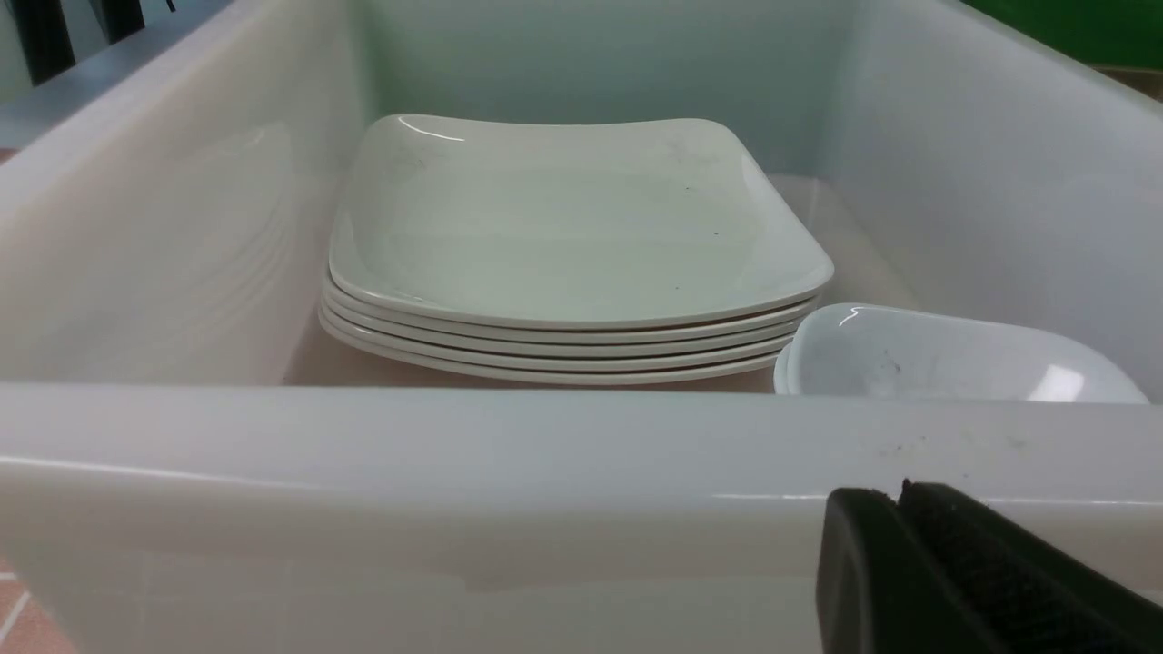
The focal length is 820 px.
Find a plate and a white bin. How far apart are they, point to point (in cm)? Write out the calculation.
Plate: pixel (519, 225), depth ≈ 44.7 cm
White bin: pixel (418, 514), depth ≈ 14.4 cm
Offset in the image plane ≈ 9.2 cm
Depth offset = 44.7 - 14.4 = 30.3 cm
Total distance = √(offset in the image plane² + depth offset²) = √(9.2² + 30.3²) = 31.7 cm
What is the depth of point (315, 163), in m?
0.446
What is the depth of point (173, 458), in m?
0.147
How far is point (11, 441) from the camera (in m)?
0.147
